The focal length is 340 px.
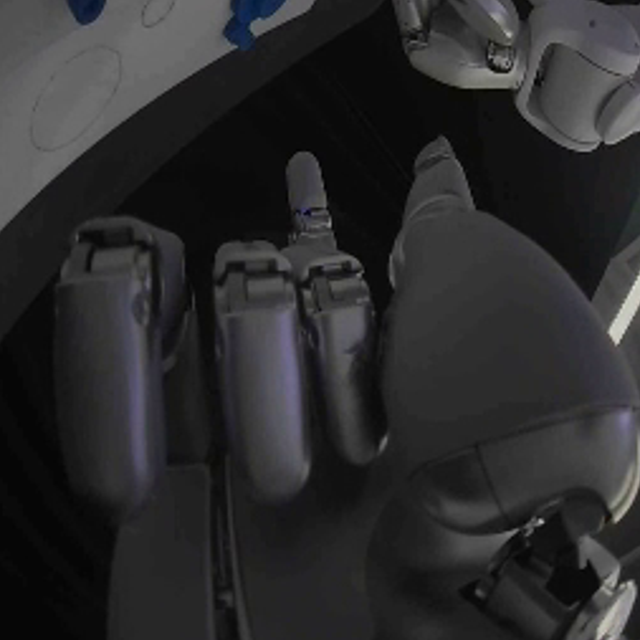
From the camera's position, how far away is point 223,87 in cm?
33.8

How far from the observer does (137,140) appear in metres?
0.27

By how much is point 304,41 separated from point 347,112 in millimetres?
303

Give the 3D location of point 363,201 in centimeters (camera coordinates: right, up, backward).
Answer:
(10.5, 23.5, -81.6)

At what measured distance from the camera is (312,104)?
2.340ft

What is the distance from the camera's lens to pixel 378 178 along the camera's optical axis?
79.2cm

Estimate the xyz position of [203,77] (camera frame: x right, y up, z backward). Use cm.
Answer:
(-11.7, 17.2, -27.7)

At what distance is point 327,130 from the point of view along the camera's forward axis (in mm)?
740

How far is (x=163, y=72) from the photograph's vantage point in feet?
0.69

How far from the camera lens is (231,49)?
0.27m

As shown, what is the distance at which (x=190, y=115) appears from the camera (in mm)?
325

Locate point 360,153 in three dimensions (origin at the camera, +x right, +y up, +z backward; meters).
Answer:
(0.092, 0.318, -0.765)

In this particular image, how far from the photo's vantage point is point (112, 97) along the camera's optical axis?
18.1 centimetres

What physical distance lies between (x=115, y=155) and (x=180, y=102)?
7.5 cm

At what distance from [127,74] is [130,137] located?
7.8 centimetres
